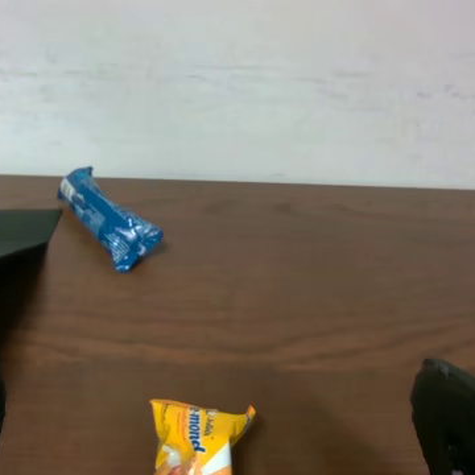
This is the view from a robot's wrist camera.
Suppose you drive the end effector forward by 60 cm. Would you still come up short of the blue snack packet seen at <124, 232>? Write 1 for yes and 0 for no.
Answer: 0
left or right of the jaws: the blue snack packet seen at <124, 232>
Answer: Left.
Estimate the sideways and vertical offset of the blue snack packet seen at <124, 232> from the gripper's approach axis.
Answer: 7.8 cm to the left; 10.2 cm down.
